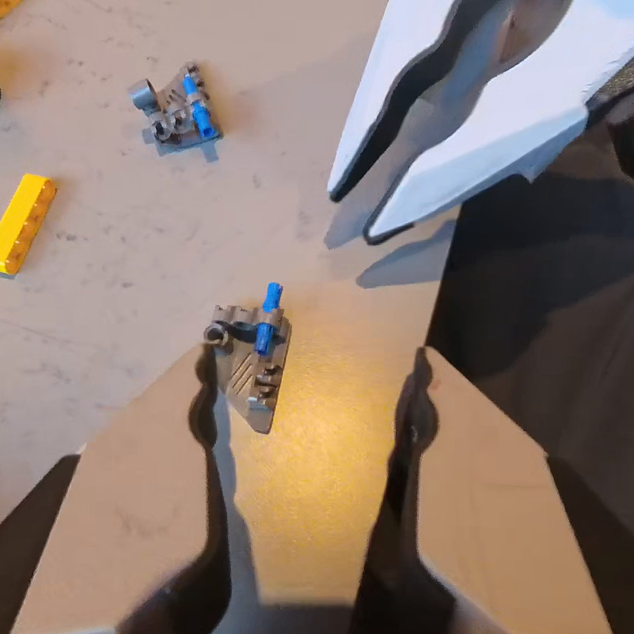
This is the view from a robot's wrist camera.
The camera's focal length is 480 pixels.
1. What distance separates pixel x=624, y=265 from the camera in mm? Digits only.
275
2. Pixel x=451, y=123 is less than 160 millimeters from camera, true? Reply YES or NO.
NO
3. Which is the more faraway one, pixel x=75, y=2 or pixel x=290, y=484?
pixel x=75, y=2
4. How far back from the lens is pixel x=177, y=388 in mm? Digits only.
108
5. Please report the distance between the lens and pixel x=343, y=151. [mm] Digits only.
162
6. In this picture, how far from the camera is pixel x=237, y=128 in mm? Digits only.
207
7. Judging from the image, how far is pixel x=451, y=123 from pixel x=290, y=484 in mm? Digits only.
156
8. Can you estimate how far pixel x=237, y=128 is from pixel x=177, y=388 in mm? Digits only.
133
